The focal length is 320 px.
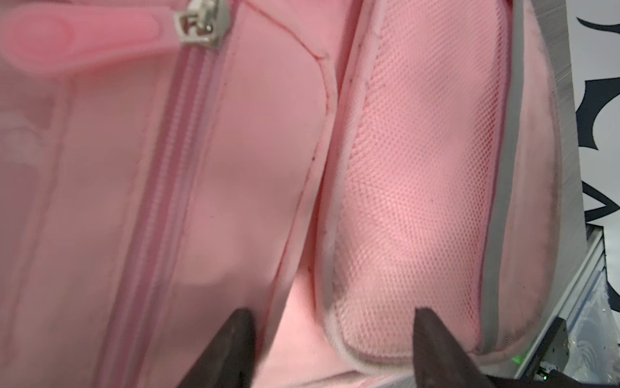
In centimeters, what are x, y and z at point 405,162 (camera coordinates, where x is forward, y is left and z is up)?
(11.9, -3.6, 1.1)

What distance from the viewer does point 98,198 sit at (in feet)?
0.25

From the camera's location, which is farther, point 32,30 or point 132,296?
point 132,296

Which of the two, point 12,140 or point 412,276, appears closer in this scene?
point 12,140

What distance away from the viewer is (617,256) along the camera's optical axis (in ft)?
1.86

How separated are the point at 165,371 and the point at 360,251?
62 mm

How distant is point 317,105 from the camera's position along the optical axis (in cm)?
9.8

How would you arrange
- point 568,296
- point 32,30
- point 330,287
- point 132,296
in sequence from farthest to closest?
point 568,296
point 330,287
point 132,296
point 32,30

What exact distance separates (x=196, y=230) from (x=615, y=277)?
30.99 inches

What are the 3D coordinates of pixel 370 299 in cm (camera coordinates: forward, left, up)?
(11.6, -2.1, -3.3)

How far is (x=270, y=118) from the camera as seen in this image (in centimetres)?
9.1

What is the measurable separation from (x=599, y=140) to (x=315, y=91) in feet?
2.08

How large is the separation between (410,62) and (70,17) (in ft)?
0.34

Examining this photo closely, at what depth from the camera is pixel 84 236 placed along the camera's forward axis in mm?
76

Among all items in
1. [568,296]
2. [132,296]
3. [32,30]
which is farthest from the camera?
[568,296]

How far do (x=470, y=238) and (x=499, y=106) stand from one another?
66 mm

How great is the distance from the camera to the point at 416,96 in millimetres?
122

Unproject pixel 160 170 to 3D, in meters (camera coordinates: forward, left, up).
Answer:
(0.080, 0.036, 0.006)

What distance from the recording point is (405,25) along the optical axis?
116 mm

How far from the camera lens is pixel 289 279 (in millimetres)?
104

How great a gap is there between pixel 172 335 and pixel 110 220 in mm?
31

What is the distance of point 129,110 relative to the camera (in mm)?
73

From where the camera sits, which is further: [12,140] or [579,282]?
[579,282]
